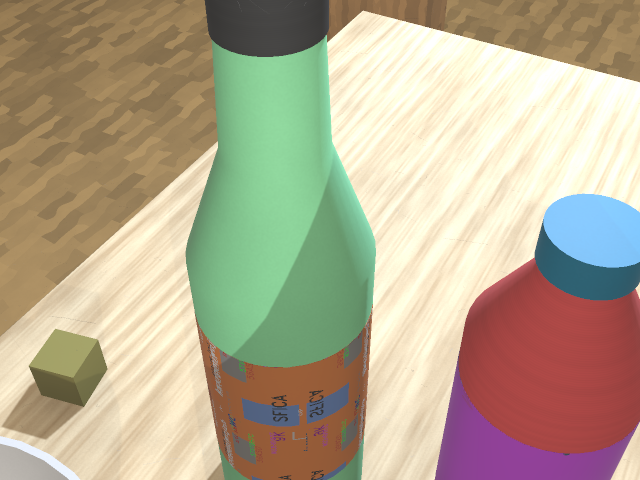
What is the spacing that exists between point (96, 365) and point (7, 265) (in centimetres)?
118.8

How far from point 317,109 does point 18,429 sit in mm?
242

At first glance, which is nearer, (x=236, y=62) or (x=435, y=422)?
(x=236, y=62)

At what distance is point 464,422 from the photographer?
25.8 centimetres

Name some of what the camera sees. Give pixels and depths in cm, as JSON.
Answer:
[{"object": "cube", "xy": [68, 367], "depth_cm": 35.1}]

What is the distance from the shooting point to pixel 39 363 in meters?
0.352

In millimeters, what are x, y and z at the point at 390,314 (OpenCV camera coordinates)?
(37, 39, 403)

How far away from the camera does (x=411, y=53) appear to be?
0.596 meters

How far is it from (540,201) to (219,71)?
12.66 inches

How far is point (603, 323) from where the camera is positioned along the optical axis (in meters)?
0.216

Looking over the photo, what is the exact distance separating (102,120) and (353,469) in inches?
63.84

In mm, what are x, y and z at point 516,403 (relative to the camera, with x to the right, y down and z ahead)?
(59, 49, 228)

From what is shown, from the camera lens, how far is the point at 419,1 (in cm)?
167.0

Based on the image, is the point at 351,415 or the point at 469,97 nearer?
the point at 351,415

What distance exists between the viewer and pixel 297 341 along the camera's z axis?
229 millimetres

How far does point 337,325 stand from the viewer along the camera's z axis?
23.2 cm

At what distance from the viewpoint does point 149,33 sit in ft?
6.864

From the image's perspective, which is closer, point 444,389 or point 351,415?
point 351,415
